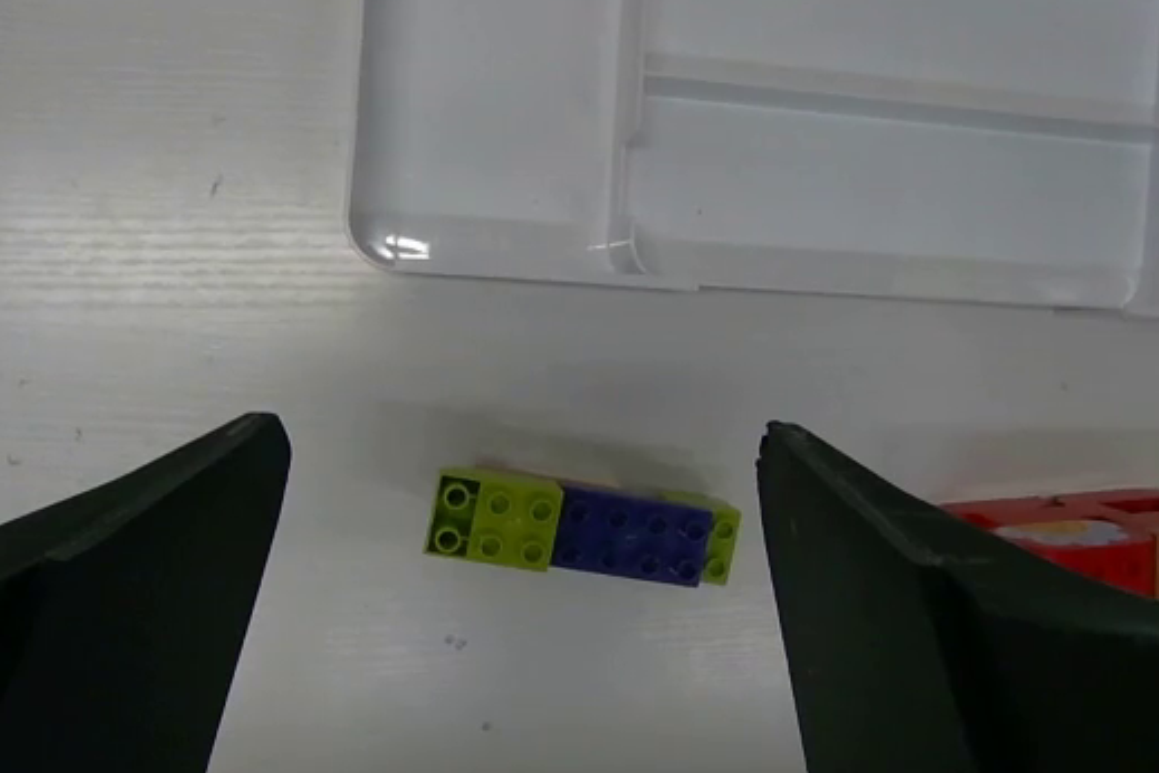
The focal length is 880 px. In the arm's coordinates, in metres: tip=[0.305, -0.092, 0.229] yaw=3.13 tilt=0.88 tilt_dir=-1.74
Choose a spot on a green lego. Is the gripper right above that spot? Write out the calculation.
Green lego: at (494, 519)
Spot straight below the gripper: (435, 371)
Error right in the image: about 0.020 m
Error up in the image: about -0.052 m
Image right, in the arm's axes = (cos(yaw), sin(yaw)) = (cos(3.13), sin(3.13)) = (-1.000, 0.012)
Image up, in the arm's axes = (-sin(yaw), cos(yaw)) = (-0.012, -1.000)
Move = error right * image right + error up * image up = 0.020 * (-1.000, 0.012) + (-0.052) * (-0.012, -1.000) = (-0.019, 0.052) m
Goal = tip + move = (0.305, -0.092) + (-0.019, 0.052) = (0.286, -0.040) m
Length of the move = sqrt((-0.019)^2 + 0.052^2) = 0.055 m
Lined up (within 0.02 m)? 0.055 >= 0.02, so no
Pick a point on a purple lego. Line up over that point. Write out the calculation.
Purple lego: at (615, 532)
Spot straight below the gripper: (435, 371)
Error right in the image: about 0.068 m
Error up in the image: about -0.061 m
Image right, in the arm's axes = (cos(yaw), sin(yaw)) = (cos(3.13), sin(3.13)) = (-1.000, 0.012)
Image up, in the arm's axes = (-sin(yaw), cos(yaw)) = (-0.012, -1.000)
Move = error right * image right + error up * image up = 0.068 * (-1.000, 0.012) + (-0.061) * (-0.012, -1.000) = (-0.067, 0.062) m
Goal = tip + move = (0.305, -0.092) + (-0.067, 0.062) = (0.238, -0.030) m
Length of the move = sqrt((-0.067)^2 + 0.062^2) = 0.091 m
Lined up to begin with (within 0.02 m)? 0.091 >= 0.02, so no
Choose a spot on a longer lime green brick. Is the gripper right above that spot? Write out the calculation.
Longer lime green brick: at (722, 514)
Spot straight below the gripper: (435, 371)
Error right in the image: about 0.115 m
Error up in the image: about -0.057 m
Image right, in the arm's axes = (cos(yaw), sin(yaw)) = (cos(3.13), sin(3.13)) = (-1.000, 0.012)
Image up, in the arm's axes = (-sin(yaw), cos(yaw)) = (-0.012, -1.000)
Move = error right * image right + error up * image up = 0.115 * (-1.000, 0.012) + (-0.057) * (-0.012, -1.000) = (-0.114, 0.058) m
Goal = tip + move = (0.305, -0.092) + (-0.114, 0.058) = (0.191, -0.034) m
Length of the move = sqrt((-0.114)^2 + 0.058^2) = 0.128 m
Lined up (within 0.02 m)? 0.128 >= 0.02, so no
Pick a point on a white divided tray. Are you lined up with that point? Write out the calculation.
White divided tray: at (887, 45)
Spot straight below the gripper: (435, 371)
Error right in the image: about 0.197 m
Error up in the image: about 0.144 m
Image right, in the arm's axes = (cos(yaw), sin(yaw)) = (cos(3.13), sin(3.13)) = (-1.000, 0.012)
Image up, in the arm's axes = (-sin(yaw), cos(yaw)) = (-0.012, -1.000)
Move = error right * image right + error up * image up = 0.197 * (-1.000, 0.012) + 0.144 * (-0.012, -1.000) = (-0.199, -0.142) m
Goal = tip + move = (0.305, -0.092) + (-0.199, -0.142) = (0.106, -0.234) m
Length of the move = sqrt((-0.199)^2 + (-0.142)^2) = 0.244 m
Lined up (within 0.02 m)? 0.244 >= 0.02, so no
